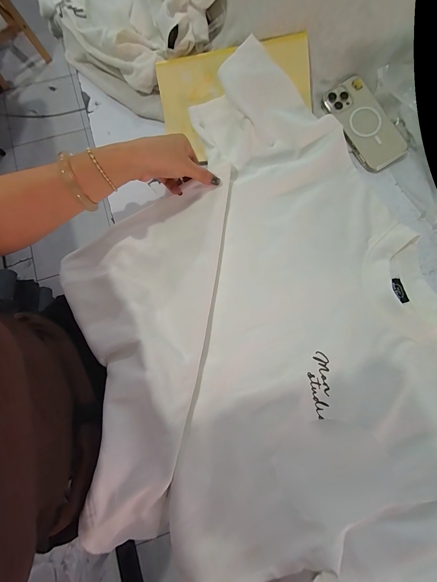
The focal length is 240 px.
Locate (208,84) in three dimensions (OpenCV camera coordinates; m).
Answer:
(-0.016, -0.336, 0.392)

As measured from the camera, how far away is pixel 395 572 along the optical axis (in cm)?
29.1

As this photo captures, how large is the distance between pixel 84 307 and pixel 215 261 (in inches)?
8.08

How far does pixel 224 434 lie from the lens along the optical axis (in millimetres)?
322

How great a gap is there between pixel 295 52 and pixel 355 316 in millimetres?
421

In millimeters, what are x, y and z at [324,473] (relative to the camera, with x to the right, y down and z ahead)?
(136, 235, 310)

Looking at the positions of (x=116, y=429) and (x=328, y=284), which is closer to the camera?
(x=116, y=429)

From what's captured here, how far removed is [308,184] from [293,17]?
0.801ft

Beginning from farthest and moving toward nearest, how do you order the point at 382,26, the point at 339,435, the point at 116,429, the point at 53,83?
1. the point at 53,83
2. the point at 382,26
3. the point at 339,435
4. the point at 116,429

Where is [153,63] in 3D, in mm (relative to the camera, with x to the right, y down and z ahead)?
(-106, -373, 394)

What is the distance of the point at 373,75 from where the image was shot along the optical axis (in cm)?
39.6

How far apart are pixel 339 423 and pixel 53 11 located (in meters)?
0.860

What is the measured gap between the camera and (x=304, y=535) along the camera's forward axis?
0.948ft

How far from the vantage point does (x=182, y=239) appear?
367 millimetres

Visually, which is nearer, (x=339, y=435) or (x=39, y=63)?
(x=339, y=435)

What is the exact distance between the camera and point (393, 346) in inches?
13.52

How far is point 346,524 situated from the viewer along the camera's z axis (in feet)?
0.942

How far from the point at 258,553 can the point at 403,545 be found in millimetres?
181

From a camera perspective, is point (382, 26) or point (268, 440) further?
point (382, 26)

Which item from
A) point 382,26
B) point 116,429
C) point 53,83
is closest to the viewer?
point 116,429

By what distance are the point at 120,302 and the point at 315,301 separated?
283 millimetres

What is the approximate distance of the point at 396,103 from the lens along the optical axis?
0.418 meters

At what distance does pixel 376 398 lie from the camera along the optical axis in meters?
0.333
